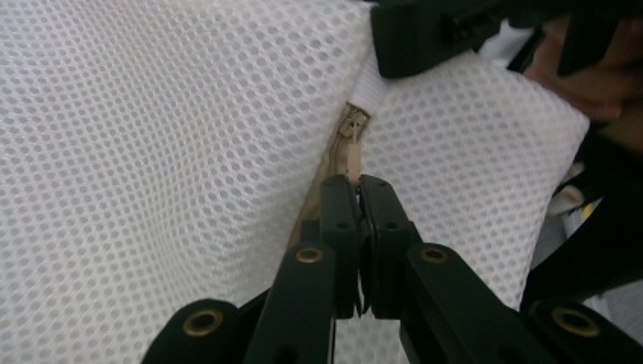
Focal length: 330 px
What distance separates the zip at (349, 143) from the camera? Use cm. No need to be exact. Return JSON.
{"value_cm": 13}
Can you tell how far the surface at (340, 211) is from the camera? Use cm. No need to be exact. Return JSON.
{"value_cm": 9}
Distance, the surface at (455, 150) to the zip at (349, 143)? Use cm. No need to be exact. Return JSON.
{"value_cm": 5}
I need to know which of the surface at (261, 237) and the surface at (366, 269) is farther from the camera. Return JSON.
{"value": "surface at (261, 237)"}
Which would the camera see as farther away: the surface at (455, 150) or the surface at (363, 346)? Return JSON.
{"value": "surface at (455, 150)"}
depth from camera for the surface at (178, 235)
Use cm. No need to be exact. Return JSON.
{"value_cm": 13}
